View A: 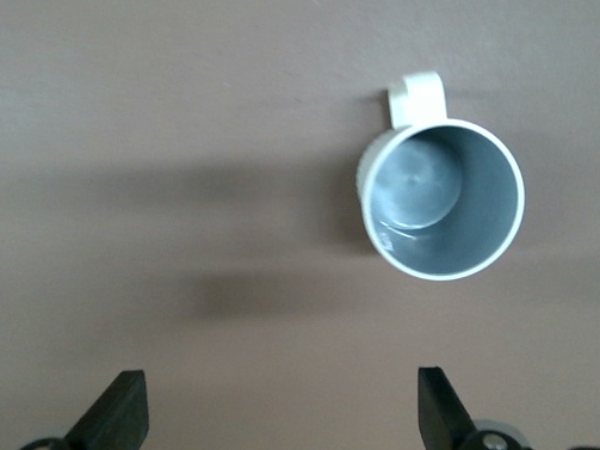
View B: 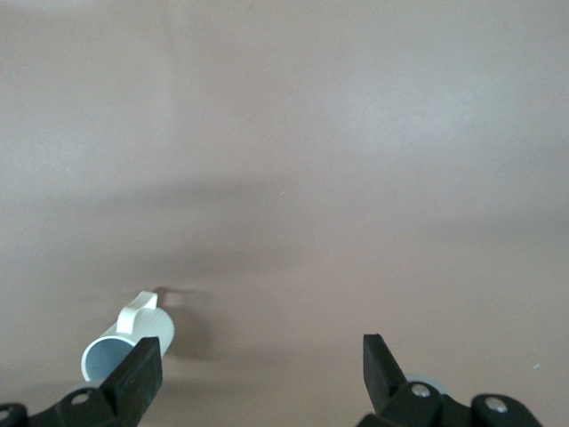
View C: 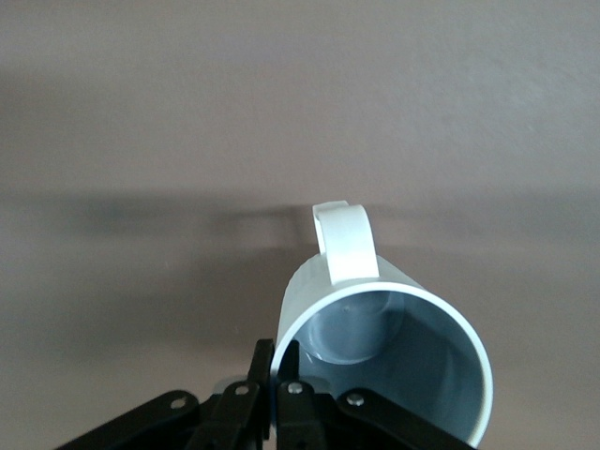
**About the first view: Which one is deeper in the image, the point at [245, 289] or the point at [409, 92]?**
The point at [245, 289].

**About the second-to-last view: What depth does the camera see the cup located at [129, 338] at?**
40.0 centimetres.

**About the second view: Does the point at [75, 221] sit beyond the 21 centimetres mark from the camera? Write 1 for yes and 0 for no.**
1

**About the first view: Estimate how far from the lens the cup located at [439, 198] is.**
29.8 centimetres.

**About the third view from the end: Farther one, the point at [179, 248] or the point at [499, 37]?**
The point at [179, 248].

